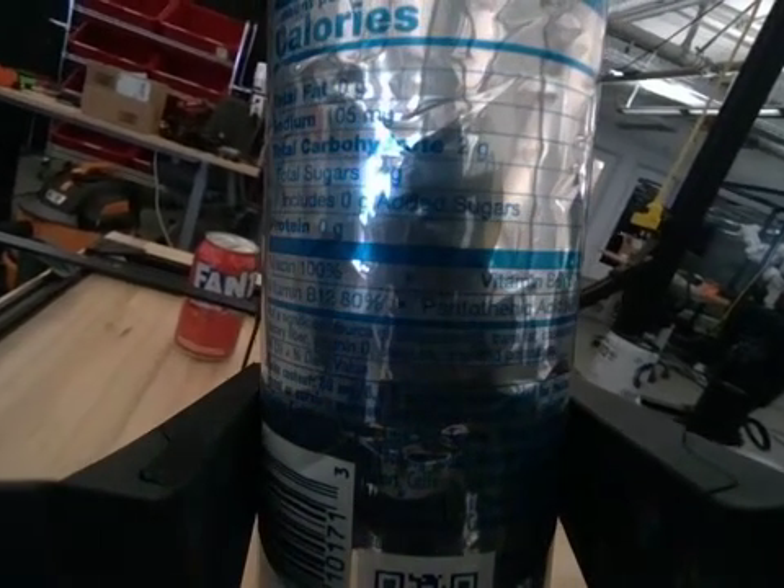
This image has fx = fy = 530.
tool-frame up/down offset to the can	3.4 centimeters up.
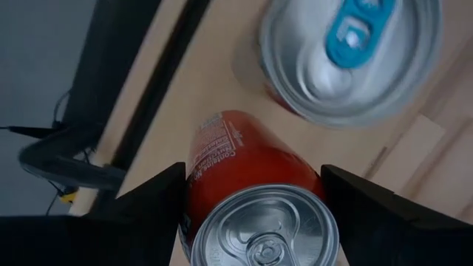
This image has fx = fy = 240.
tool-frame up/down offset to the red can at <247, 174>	1.6 centimeters up.
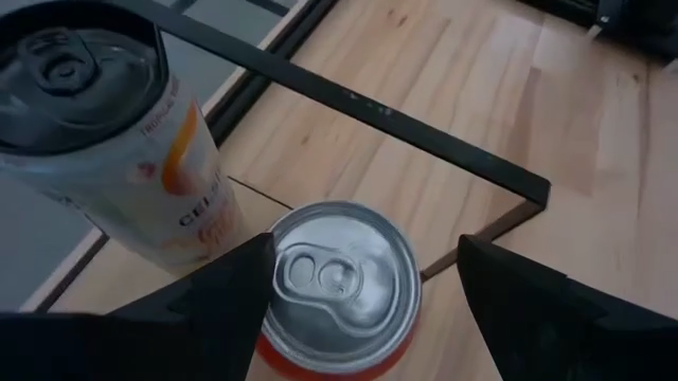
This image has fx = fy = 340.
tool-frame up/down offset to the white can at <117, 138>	3.9 centimeters up.
